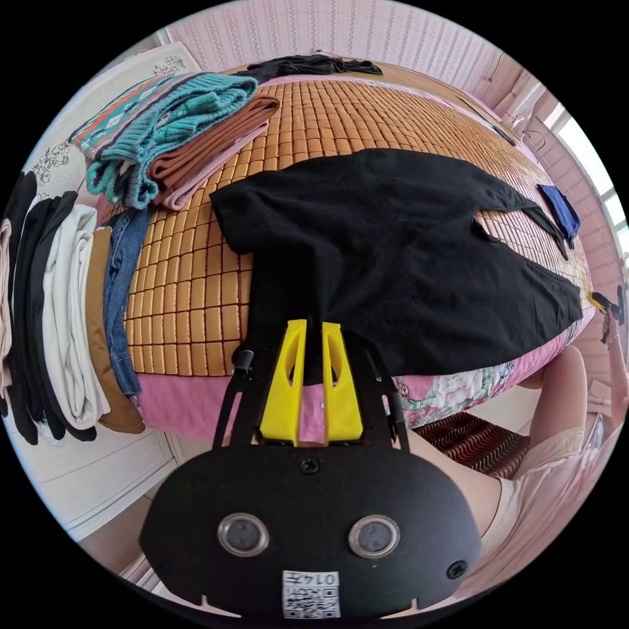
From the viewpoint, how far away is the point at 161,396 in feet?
0.761

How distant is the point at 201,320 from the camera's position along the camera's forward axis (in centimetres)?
23.7

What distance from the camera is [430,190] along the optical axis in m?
0.226

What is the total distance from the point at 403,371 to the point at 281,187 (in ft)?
1.050

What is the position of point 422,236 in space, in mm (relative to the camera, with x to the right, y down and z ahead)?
(152, -120, 223)

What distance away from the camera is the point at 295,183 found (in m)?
0.234

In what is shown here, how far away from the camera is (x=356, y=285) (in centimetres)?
23.3

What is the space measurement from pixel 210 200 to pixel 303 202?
0.530ft

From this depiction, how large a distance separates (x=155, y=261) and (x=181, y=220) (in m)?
0.089

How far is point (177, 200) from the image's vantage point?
0.240 meters

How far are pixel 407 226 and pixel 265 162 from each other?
0.287 meters

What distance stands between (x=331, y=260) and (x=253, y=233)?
10.9 centimetres

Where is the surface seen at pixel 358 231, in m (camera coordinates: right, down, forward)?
(0.056, -0.120, 0.228)

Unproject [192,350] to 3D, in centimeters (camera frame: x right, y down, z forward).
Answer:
(-18.4, 4.5, 23.3)

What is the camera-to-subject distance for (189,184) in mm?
236

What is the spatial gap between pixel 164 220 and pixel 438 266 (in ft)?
1.625

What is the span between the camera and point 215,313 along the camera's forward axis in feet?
0.778

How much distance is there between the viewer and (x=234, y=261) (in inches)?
9.60
